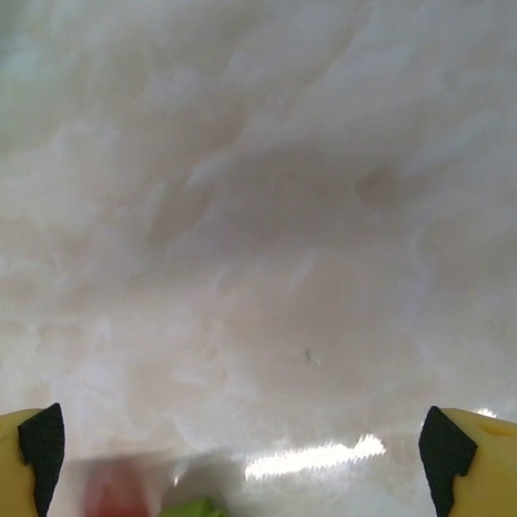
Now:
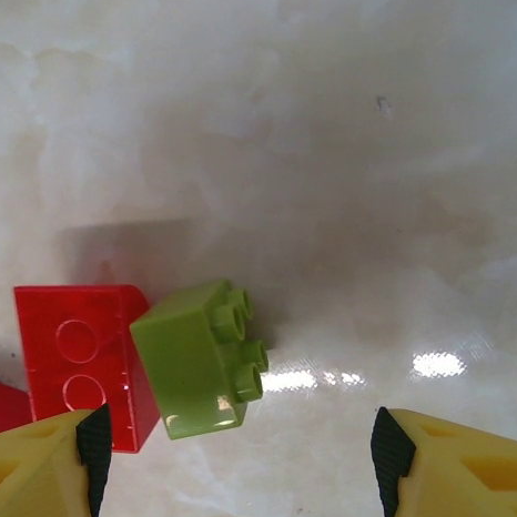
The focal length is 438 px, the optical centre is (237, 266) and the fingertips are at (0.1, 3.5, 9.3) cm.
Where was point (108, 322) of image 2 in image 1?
out of view
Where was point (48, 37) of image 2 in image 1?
[46, 315]
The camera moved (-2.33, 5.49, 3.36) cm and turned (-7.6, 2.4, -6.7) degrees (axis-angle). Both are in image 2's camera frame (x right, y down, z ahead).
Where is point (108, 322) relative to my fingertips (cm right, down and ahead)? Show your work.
In image 1: out of view, so can't triangulate
Depth by eye ≈ 11.4 cm
Right of the camera = (x - centre x) · depth / focal length = (108 - 237) · 11.4 / 438 = -3.4 cm
Down from the camera = (y - centre y) · depth / focal length = (322 - 266) · 11.4 / 438 = 1.5 cm
From the fingertips = (right, down, depth) - fingertips = (-3.4, 1.5, 11.4) - (0.1, 3.5, 9.3) = (-3.5, -2.0, 2.1) cm
Between the fingers? no
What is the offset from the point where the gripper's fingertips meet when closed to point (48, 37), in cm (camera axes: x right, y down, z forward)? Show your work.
In image 1: (46, 315)
Lens distortion: small
Corrected for the turn = (46, 315) rotated by (7.6, -2.4, 6.7) degrees = (23, 233)
Disparity in y = 233 - 37 = 196 px
Pixels from centre = 233 - 266 = -33 px
Depth = (focal length · move down - pixels from centre · move ahead) / disparity = (438 · 5.49 - (-33) · 3.36) / 196 = (2404.62 - (-110.88)) / 196 = 2515.5 / 196 = 12.8 cm
Right of the camera = (x - centre x) · depth / focal length = (48 - 237) · 12.8 / 438 = -5.5 cm
Down from the camera = (y - centre y) · depth / focal length = (37 - 266) · 12.8 / 438 = -6.7 cm
From the fingertips = (right, down, depth) - fingertips = (-5.5, -6.7, 12.8) - (0.1, 3.5, 9.3) = (-5.6, -10.2, 3.5) cm
Between the fingers? no
